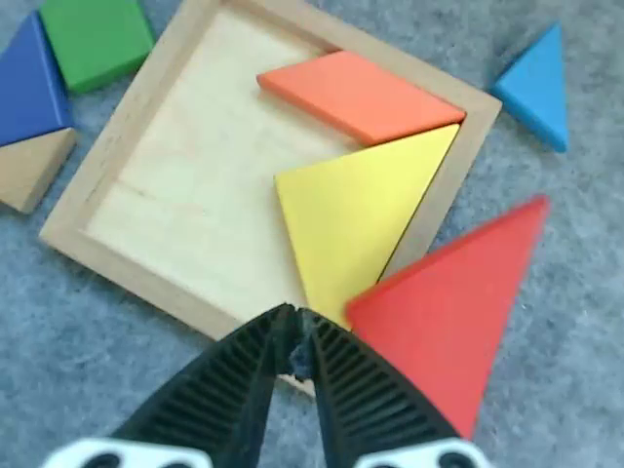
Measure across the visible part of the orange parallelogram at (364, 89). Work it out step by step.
Real size ≈ 3.2 cm
Edges: (342, 132), (378, 65)
Apparent size = √((378 - 342)² + (132 - 65)²) = 76 px
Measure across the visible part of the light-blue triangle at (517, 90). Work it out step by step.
Real size ≈ 2.9 cm
Edges: (491, 92), (563, 87)
Apparent size = √((563 - 491)² + (92 - 87)²) = 72 px
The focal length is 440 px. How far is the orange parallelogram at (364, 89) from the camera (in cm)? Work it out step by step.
Distance from the camera = focal length × real size / apparent size = 440 × 3.2 / 76 = 18.5 cm
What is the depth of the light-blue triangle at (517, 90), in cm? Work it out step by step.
Distance from the camera = focal length × real size / apparent size = 440 × 2.9 / 72 = 17.7 cm
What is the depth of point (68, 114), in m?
0.186
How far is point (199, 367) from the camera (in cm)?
9.7
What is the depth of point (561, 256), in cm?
17.6
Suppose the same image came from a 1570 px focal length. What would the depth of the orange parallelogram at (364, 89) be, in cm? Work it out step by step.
Distance from the camera = focal length × real size / apparent size = 1570 × 3.2 / 76 = 66.1 cm
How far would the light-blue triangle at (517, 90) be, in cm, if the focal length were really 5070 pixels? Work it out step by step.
Distance from the camera = focal length × real size / apparent size = 5070 × 2.9 / 72 = 204.2 cm
